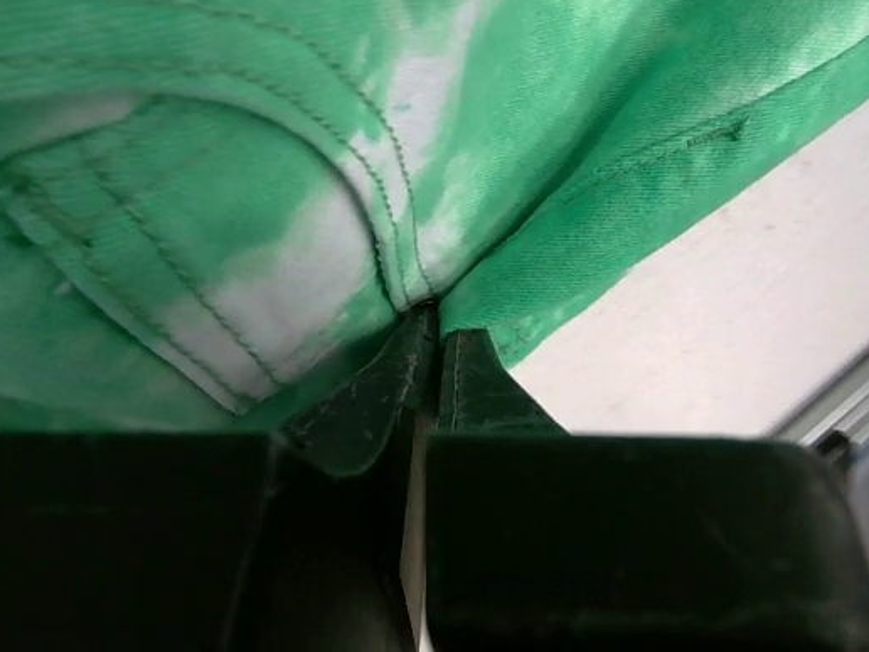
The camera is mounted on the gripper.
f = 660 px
If the robot shifts sideways to the camera's left, does it go toward or away from the stitched pocket?
Answer:
Toward
Which vertical line of a 3x3 composition grid lies farther from the trousers @ (196, 10): right or left?
Answer:
Right
If this photo were flipped left-to-right, on which side would the trousers @ (196, 10) appear, left or right?
Answer:
Right
